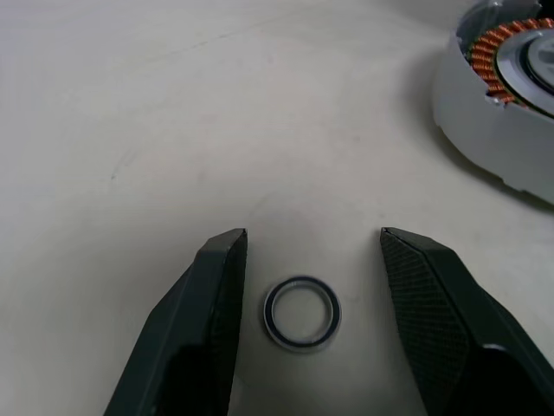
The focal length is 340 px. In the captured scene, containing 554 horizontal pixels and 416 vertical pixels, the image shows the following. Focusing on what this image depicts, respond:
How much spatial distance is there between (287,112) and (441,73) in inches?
2.19

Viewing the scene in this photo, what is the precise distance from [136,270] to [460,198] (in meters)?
0.102

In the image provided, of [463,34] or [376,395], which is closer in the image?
[376,395]

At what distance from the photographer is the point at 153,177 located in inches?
4.67

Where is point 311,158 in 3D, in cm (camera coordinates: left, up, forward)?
(-1.2, 1.8, 12.0)

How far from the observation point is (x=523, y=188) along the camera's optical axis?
10.0 centimetres

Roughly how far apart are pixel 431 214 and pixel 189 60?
12.3cm

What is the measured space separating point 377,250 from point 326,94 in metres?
0.070

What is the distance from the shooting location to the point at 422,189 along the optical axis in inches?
4.33

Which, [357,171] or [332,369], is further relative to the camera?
[357,171]

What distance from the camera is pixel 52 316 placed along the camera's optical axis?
92 millimetres

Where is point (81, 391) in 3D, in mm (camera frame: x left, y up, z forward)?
(47, -44, 82)

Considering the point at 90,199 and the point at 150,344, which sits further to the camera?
the point at 90,199

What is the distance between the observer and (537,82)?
0.102 meters

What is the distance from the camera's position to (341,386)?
0.080m

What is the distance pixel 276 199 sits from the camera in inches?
4.37

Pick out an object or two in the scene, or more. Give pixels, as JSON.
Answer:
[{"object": "small metal ring", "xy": [302, 313]}]

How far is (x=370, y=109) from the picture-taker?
0.132m
